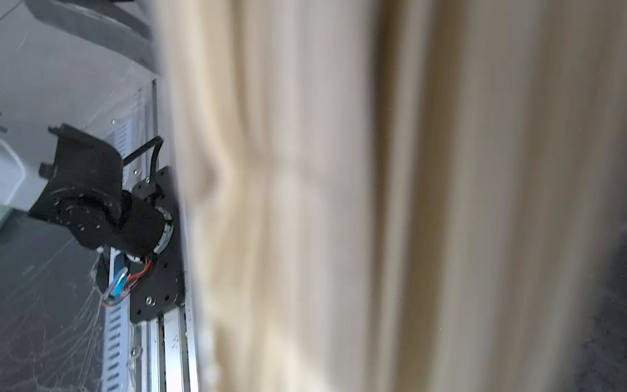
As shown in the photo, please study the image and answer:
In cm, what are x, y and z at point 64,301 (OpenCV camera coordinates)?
(-33.9, 13.7, 46.2)

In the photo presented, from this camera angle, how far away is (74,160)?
33.1 centimetres

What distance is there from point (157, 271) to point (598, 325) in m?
0.429

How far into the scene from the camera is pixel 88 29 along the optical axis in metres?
0.120

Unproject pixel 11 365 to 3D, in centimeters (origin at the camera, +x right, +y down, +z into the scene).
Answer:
(-40.6, 21.5, 44.7)

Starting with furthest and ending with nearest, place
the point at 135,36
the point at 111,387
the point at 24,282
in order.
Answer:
the point at 24,282 → the point at 111,387 → the point at 135,36

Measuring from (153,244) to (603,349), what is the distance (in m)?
0.437

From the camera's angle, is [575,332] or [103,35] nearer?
[103,35]

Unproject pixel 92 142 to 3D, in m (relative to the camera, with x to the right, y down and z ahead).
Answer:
(-0.221, -0.048, 0.353)

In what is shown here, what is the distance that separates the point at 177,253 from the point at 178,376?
13.2 cm

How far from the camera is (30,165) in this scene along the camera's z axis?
29.8 centimetres

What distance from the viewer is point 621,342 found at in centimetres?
21.5

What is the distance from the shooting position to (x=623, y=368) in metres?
0.208

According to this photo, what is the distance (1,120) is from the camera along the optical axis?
0.976ft

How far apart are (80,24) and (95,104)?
611 millimetres

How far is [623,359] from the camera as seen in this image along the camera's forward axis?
21.0 cm

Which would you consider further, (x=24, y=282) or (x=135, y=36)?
(x=24, y=282)

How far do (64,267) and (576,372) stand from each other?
2.006 feet

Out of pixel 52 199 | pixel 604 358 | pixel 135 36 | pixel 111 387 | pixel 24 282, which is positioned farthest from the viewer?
pixel 24 282

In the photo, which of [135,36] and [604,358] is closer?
[135,36]

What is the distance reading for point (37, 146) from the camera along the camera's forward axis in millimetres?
309

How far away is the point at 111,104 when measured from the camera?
645mm

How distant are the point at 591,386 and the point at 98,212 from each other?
42.9cm
